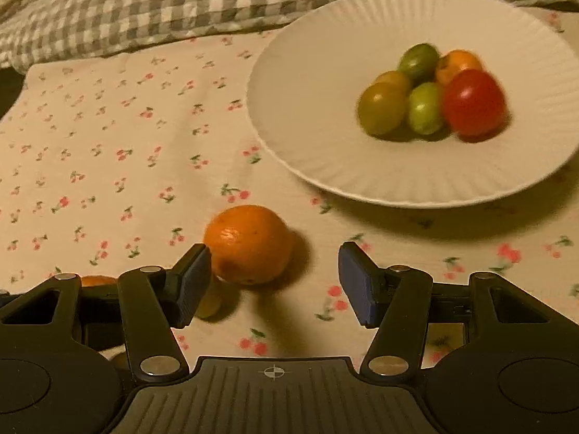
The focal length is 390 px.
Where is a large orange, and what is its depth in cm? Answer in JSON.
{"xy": [247, 239], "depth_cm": 16.9}
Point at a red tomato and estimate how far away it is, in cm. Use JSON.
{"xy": [473, 97], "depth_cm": 18.2}
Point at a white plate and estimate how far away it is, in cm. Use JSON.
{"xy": [308, 81], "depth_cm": 25.2}
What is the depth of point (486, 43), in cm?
23.4
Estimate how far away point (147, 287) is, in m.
0.086
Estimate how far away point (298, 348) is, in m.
0.158
